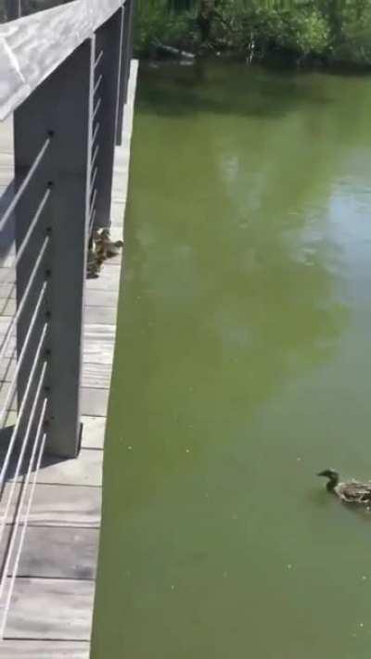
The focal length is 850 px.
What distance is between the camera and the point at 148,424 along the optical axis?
3551 mm

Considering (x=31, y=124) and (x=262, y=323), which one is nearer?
(x=31, y=124)

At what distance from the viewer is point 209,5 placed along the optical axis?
38.7ft

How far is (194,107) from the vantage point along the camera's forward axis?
30.2 feet

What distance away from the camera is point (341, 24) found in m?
12.0

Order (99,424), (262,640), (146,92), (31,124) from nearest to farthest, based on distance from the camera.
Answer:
1. (31,124)
2. (99,424)
3. (262,640)
4. (146,92)

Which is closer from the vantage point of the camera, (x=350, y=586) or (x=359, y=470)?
(x=350, y=586)

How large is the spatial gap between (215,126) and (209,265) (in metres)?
3.74

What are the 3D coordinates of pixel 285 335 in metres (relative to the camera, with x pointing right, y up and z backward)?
(0.52, -0.03, -4.44)

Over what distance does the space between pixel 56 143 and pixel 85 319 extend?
1084mm

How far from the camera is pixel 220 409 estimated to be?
3.72 meters

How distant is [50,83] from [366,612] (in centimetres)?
206

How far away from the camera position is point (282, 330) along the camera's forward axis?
4492 millimetres

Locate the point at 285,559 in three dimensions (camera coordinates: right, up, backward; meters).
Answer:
(0.34, -0.79, -2.92)

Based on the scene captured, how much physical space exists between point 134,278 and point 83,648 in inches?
139

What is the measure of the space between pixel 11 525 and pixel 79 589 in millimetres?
189

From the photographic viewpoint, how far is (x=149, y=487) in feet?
10.4

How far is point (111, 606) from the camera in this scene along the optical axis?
268 cm

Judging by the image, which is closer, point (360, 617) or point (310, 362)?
point (360, 617)

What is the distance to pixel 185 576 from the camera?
2797mm

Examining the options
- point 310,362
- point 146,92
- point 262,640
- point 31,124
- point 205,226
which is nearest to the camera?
point 31,124

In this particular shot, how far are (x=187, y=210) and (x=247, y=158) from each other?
5.74ft

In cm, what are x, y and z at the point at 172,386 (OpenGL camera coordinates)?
(-6, -26, -384)
